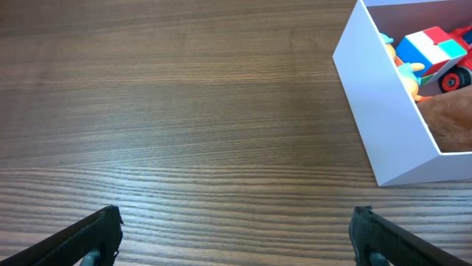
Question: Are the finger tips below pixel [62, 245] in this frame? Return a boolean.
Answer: False.

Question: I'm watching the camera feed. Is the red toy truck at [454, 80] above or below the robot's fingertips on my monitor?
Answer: The red toy truck at [454, 80] appears above the robot's fingertips in the picture.

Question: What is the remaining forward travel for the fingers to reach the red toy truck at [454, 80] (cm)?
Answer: Around 21.8 cm forward.

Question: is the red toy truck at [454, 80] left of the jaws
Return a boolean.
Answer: False

